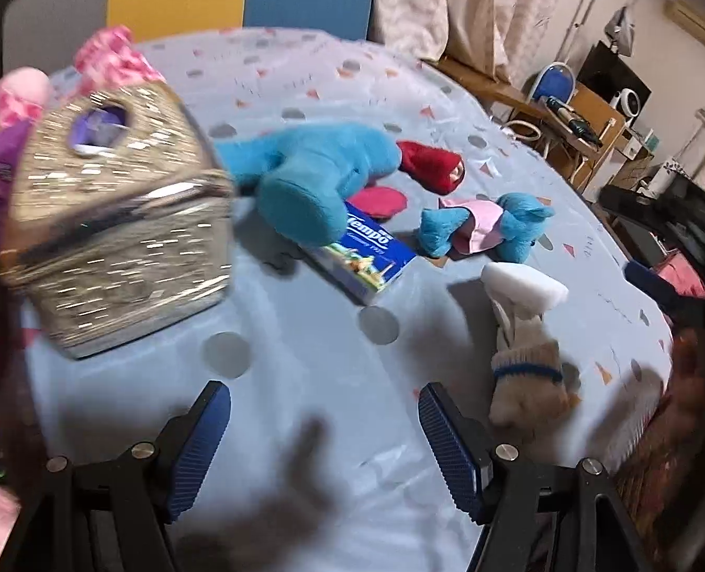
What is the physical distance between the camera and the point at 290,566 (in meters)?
0.11

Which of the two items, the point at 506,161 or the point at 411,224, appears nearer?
the point at 411,224

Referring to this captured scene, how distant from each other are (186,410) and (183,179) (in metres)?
0.12

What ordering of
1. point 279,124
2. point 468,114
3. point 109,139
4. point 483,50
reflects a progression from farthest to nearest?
point 483,50 > point 468,114 > point 279,124 > point 109,139

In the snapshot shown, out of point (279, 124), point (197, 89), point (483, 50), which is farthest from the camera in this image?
point (483, 50)

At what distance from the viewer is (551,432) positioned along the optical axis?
0.19 meters

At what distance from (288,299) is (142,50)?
25.51 inches

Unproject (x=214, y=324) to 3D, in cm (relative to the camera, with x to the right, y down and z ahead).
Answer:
(-8.4, 2.4, 18.4)

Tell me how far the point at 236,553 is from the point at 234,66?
0.63 m

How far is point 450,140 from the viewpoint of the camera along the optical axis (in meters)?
0.43

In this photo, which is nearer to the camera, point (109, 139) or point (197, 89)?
point (109, 139)

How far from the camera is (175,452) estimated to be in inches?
2.57

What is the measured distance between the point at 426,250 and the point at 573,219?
1.156 ft

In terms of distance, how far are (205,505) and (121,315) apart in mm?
108

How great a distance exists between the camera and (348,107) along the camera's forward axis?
408 millimetres

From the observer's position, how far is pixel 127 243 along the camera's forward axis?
112mm

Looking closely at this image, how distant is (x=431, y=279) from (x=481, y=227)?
0.07 metres

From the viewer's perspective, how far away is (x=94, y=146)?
0.11 m

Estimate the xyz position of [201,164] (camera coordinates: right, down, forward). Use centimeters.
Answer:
(-6.6, -5.5, 12.5)

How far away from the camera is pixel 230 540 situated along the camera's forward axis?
0.11 metres

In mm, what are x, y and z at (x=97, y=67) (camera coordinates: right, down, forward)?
(-184, -170, 140)

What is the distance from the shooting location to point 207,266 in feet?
0.51

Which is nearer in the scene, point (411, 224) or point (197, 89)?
point (411, 224)
